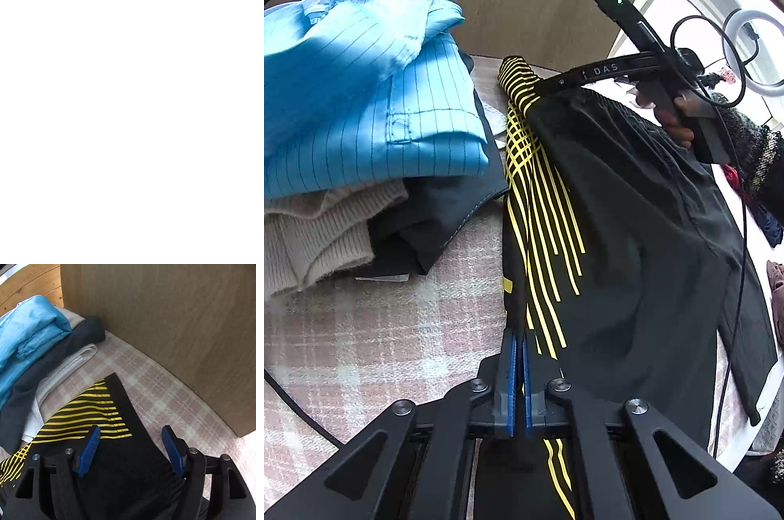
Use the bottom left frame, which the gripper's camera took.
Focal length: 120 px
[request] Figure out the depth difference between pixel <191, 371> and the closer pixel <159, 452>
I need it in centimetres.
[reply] 3 cm
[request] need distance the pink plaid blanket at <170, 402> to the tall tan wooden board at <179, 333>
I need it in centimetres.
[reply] 10 cm
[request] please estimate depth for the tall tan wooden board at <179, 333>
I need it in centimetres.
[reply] 14 cm
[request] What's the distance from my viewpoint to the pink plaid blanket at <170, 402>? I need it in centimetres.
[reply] 16 cm
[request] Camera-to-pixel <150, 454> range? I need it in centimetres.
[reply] 13 cm
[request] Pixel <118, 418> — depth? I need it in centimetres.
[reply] 15 cm
